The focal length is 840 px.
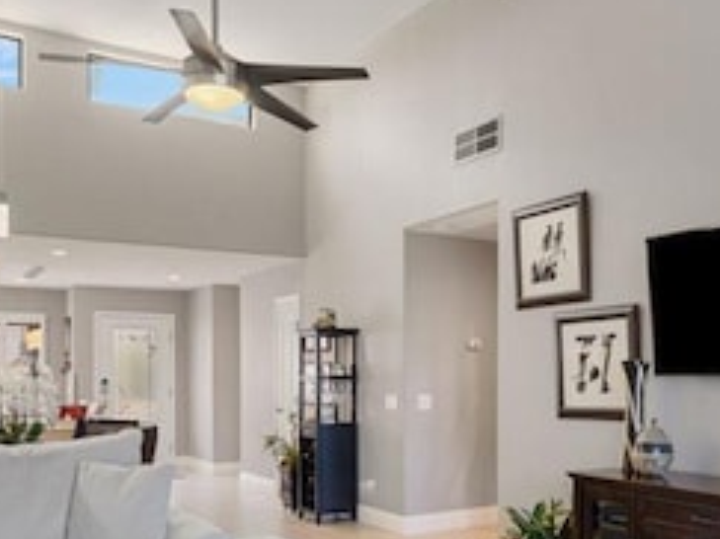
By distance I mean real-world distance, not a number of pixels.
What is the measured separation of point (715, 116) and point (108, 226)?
498cm

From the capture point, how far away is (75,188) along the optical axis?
7.18 m

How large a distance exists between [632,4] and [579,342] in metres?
1.87

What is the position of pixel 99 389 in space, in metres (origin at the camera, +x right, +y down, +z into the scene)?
(-3.16, 1.54, 10.63)

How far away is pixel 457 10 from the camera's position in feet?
20.2

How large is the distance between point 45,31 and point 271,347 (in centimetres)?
355

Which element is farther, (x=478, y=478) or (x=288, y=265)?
(x=288, y=265)

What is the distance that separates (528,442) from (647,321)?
1.20m

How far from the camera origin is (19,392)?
5.33m

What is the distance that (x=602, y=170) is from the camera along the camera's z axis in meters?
4.74

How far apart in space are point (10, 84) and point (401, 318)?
352 cm

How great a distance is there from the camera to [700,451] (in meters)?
4.00

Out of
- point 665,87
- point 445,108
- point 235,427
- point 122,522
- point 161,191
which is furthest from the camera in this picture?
point 235,427

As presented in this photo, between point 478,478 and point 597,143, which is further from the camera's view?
point 478,478

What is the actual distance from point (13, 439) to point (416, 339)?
2.90m

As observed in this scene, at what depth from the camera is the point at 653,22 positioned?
448 centimetres

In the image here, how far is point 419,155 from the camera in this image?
6501 mm

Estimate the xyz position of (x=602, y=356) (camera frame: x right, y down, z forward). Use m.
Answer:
(1.40, 0.51, 4.65)

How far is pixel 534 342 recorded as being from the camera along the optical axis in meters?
5.19

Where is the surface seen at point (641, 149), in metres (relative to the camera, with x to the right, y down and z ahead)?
(1.53, -0.63, 4.48)

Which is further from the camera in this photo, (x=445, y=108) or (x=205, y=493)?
(x=205, y=493)

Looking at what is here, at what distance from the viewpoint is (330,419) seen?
726 centimetres

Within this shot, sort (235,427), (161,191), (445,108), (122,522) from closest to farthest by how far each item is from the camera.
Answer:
(122,522), (445,108), (161,191), (235,427)
